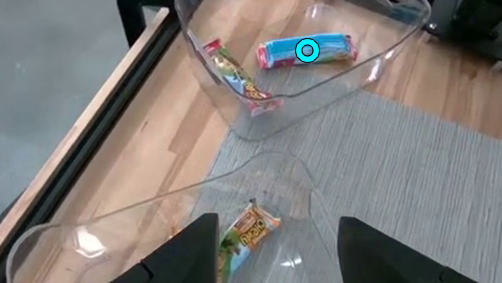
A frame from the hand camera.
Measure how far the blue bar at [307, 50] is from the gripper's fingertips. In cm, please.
43.8cm
